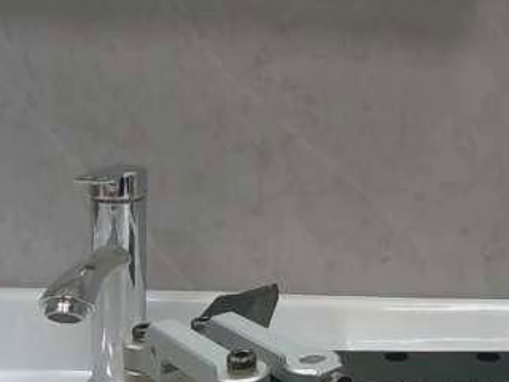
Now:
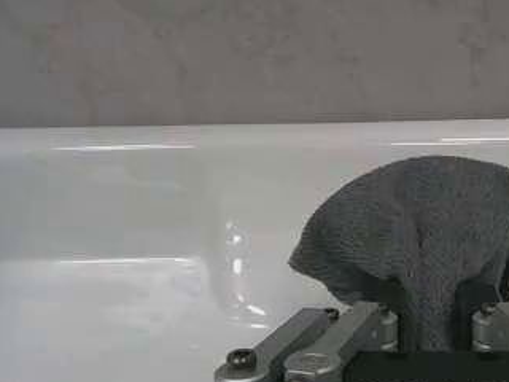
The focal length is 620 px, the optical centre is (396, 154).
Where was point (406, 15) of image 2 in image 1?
[451, 238]
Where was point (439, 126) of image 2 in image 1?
[469, 302]
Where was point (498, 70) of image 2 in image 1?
[502, 271]
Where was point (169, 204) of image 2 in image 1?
[315, 340]
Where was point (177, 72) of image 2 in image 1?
[326, 265]
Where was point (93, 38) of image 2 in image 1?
[285, 244]
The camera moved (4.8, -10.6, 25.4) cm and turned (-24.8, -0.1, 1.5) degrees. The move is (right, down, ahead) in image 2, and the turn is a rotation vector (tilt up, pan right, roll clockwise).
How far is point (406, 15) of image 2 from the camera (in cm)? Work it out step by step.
Match in image 1: (451, 238)
Lens distortion: small
Without the rotation = (451, 238) rotated by (24.8, 0.1, -1.5) degrees = (453, -38)
Disparity in y = -38 - 15 = -53 px
Pixels from centre = -38 - 154 = -192 px
Depth = (focal length * move down - pixels from centre * move ahead) / disparity = (620 * (-10.6) - (-192) * 25.4) / (-53) = (-6572 - (-4876.8)) / (-53) = -1695.2 / (-53) = 32.0 cm
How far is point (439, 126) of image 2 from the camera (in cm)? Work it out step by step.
Match in image 1: (469, 302)
Lens distortion: small
Without the rotation = (469, 302) rotated by (24.8, 0.1, -1.5) degrees = (470, 27)
Disparity in y = 27 - 126 = -99 px
Pixels from centre = 27 - 154 = -127 px
Depth = (focal length * move down - pixels from centre * move ahead) / disparity = (620 * (-10.6) - (-127) * 25.4) / (-99) = (-6572 - (-3225.8)) / (-99) = -3346.2 / (-99) = 33.8 cm
